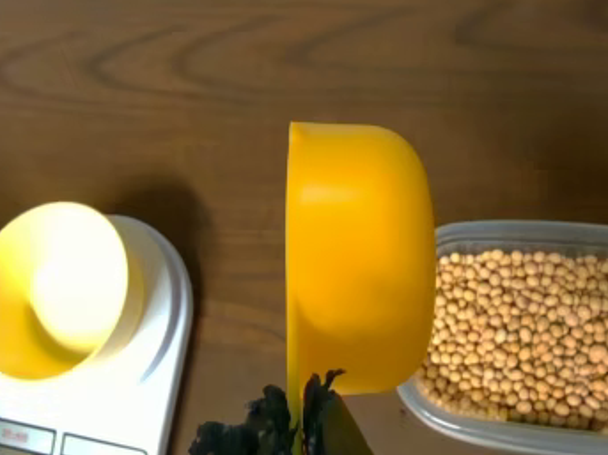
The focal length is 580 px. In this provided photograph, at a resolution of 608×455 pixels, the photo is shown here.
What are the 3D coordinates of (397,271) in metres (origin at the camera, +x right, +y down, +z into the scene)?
(0.017, 0.008, 0.107)

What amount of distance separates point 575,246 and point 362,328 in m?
0.26

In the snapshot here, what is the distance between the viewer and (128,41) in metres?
0.53

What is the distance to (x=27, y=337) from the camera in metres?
0.39

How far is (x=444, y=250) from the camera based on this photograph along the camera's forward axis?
34.0cm

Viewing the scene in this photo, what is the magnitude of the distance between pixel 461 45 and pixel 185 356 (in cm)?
31.9

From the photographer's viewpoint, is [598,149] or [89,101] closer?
[598,149]

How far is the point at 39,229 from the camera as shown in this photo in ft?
1.28

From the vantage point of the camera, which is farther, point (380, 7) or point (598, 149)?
point (380, 7)

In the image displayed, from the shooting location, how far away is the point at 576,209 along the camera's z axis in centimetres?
39.2

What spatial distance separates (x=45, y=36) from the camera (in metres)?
0.56

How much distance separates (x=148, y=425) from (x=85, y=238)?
13.5 centimetres

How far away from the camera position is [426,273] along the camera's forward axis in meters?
0.11

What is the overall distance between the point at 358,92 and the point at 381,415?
24.4 centimetres

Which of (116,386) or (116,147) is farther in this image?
(116,147)

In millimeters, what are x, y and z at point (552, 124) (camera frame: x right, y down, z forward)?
(176, -73, 417)

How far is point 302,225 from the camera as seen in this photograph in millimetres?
106

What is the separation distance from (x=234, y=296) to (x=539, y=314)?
0.21 m

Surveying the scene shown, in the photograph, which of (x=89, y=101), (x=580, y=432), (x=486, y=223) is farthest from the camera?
(x=89, y=101)

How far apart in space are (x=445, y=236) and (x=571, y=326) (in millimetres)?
83

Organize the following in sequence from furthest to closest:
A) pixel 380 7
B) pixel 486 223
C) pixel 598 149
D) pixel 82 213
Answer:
pixel 380 7 > pixel 598 149 > pixel 82 213 > pixel 486 223

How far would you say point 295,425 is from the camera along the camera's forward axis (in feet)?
0.28

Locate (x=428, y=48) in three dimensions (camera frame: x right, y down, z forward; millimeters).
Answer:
(98, -141, 460)
